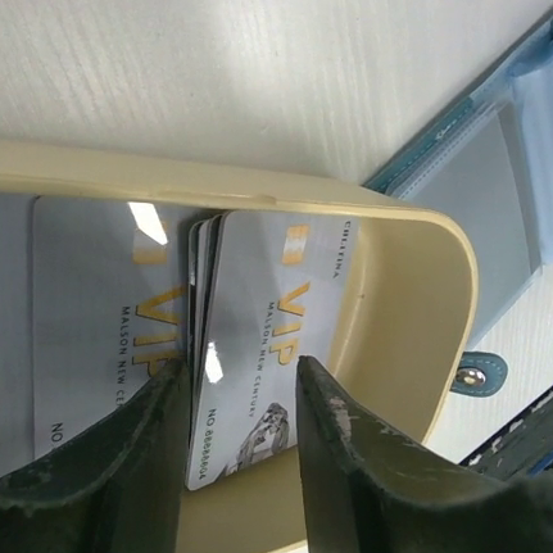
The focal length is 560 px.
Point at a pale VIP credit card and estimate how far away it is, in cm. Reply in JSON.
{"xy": [108, 244], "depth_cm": 12.5}
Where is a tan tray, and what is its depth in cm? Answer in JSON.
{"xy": [409, 298], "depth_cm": 16.7}
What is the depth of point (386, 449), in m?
0.083
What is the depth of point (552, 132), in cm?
20.2
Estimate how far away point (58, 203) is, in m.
0.115
